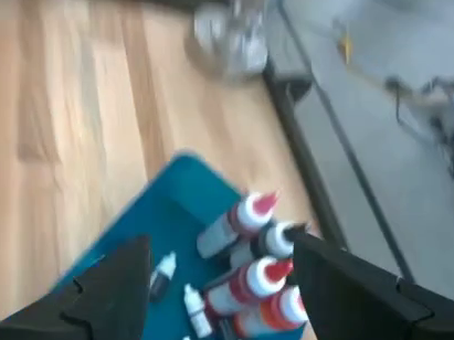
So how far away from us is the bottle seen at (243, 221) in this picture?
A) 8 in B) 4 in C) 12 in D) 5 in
C
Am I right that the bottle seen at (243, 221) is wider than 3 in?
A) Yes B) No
B
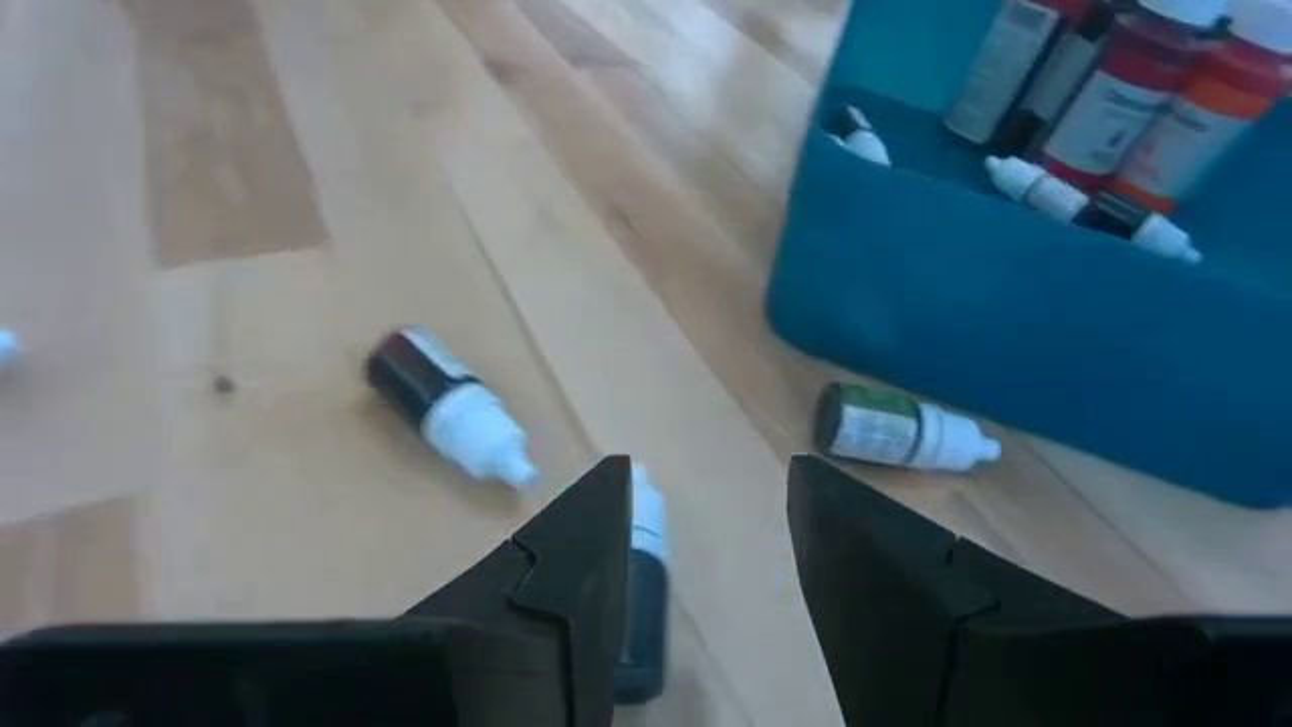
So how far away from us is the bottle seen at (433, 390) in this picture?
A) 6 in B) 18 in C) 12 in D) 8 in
A
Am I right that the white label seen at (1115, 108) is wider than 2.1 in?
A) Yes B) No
B
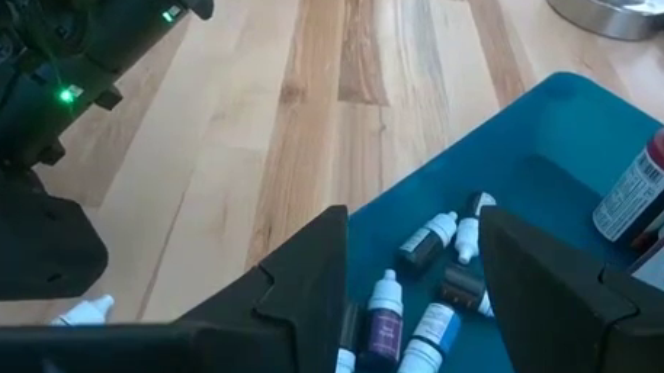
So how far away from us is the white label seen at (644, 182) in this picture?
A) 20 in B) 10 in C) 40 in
B
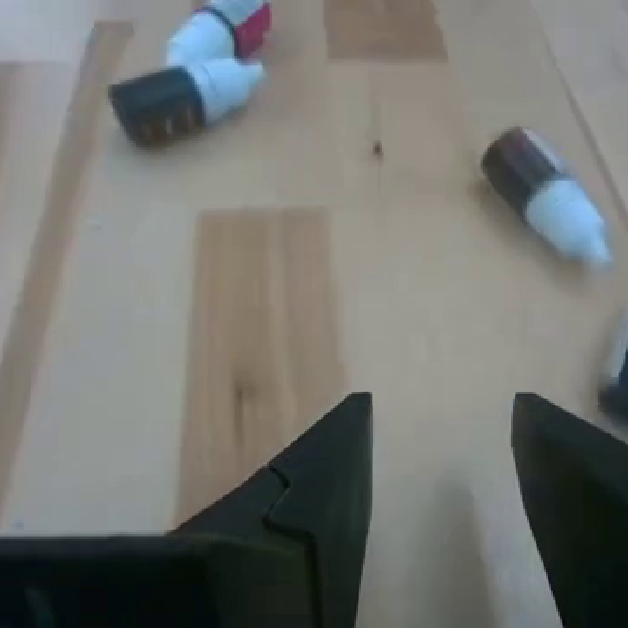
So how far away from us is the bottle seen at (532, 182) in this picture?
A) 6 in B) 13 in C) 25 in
A
